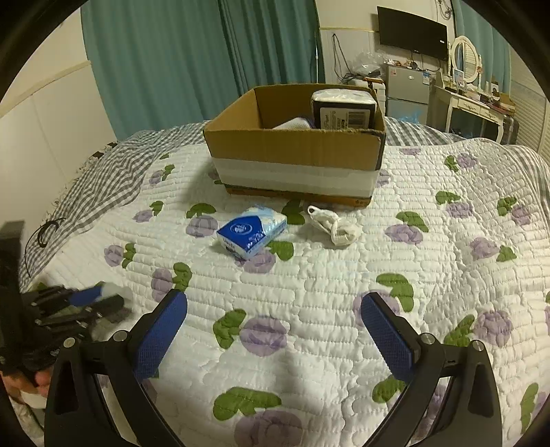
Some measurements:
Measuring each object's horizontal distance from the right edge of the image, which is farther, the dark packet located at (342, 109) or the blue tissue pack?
the blue tissue pack
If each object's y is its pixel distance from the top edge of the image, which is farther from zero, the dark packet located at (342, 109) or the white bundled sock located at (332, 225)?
the white bundled sock
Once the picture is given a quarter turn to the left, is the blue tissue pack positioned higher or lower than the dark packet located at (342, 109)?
lower
